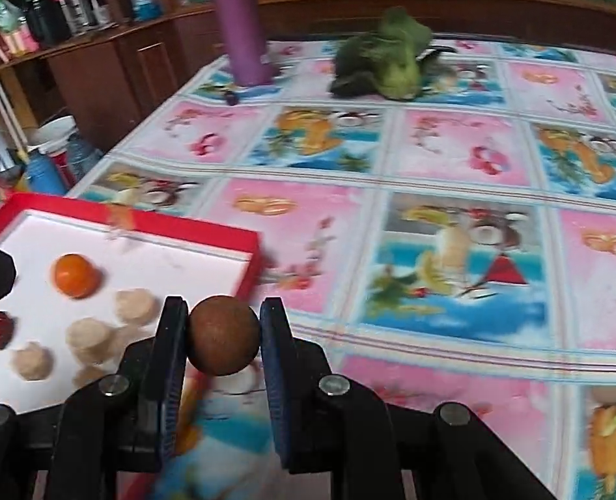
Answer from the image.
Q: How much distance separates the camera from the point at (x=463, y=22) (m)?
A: approx. 1.052 metres
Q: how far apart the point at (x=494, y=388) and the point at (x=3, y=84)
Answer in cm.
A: approx. 229.9 centimetres
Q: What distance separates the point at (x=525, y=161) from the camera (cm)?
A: approx. 32.9 centimetres
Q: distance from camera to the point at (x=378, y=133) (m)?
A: approx. 0.390 metres
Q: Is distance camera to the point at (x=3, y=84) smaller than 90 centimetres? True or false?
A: false
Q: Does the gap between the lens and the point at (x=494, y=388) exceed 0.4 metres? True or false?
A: false
